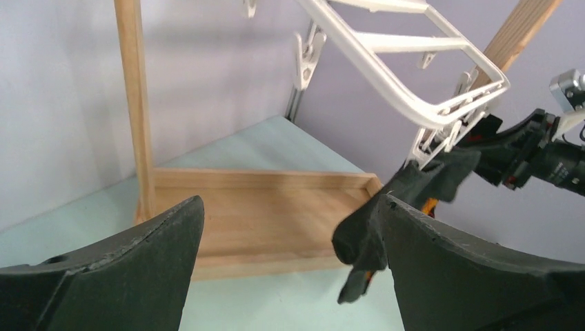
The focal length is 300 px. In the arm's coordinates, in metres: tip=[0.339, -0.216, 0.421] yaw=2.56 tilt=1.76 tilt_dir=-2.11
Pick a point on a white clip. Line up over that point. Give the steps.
White clip: at (308, 51)
Where the gripper would land: below the picture
Offset right in the picture: about 0.010 m
Offset up in the picture: about 0.171 m
Picture right, in the arm's axes = (cos(yaw), sin(yaw)) = (cos(2.56), sin(2.56)) = (-0.836, 0.549)
Picture up, in the arm's axes = (-sin(yaw), cos(yaw)) = (-0.549, -0.836)
Move = offset right * picture right + offset up * picture up = 0.010 * (-0.836, 0.549) + 0.171 * (-0.549, -0.836) = (-0.102, -0.137) m
Target = tip + move = (0.339, -0.216) + (-0.102, -0.137) = (0.237, -0.353) m
Distance to move = sqrt((-0.102)^2 + (-0.137)^2) = 0.171 m
Lined up before moving (within 0.02 m)? 0.171 >= 0.02, so no
